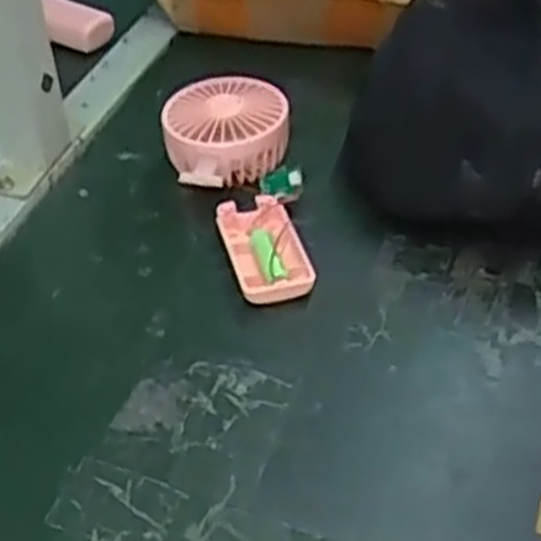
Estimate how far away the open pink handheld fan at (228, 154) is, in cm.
59.4
